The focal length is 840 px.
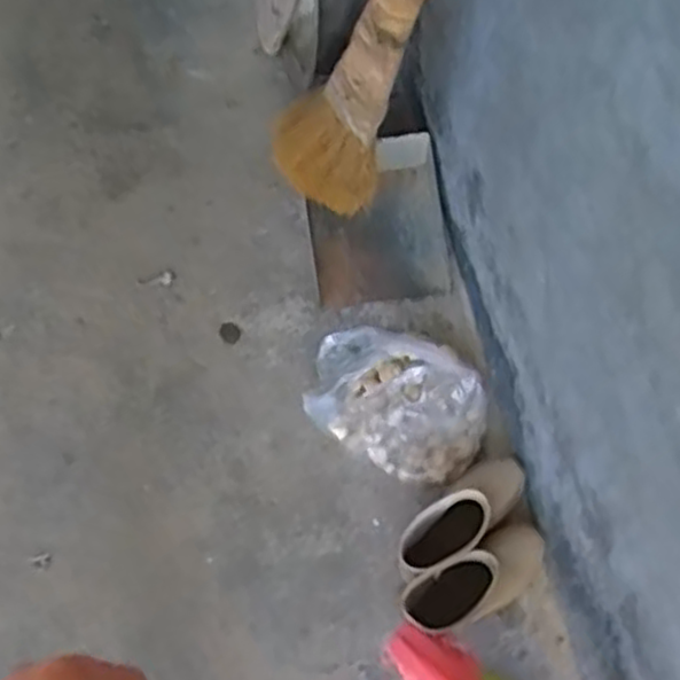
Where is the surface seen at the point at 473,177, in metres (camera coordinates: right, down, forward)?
(0.194, -0.237, 1.243)

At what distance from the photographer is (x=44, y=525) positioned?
116.9 centimetres

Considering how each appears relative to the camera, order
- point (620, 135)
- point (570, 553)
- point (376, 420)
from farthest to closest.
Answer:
point (376, 420)
point (570, 553)
point (620, 135)

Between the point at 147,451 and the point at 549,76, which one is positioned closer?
the point at 549,76

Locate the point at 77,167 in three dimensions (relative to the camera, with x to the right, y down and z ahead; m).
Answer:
(-0.445, -0.291, 1.435)

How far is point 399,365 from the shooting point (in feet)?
4.044

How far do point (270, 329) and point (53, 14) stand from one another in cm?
79.6

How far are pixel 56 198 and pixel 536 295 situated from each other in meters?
0.819

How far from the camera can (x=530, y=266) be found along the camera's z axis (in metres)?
1.044

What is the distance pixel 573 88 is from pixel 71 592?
2.936ft

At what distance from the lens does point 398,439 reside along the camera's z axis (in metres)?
1.191

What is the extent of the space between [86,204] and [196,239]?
200 millimetres

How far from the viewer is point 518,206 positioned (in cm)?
106.6

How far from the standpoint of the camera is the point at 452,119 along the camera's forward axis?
128.3 cm

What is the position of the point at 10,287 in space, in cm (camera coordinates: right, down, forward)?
(-52.3, -8.3, 133.6)

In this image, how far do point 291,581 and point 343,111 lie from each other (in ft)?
2.176

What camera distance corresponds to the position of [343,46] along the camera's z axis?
3.779ft

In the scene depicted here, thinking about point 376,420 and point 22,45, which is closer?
point 376,420

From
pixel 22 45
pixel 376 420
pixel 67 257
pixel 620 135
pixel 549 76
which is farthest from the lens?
pixel 22 45

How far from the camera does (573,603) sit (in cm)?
106.7

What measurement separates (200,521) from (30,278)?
0.492m

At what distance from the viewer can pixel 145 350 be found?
1293mm

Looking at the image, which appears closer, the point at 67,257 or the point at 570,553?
the point at 570,553
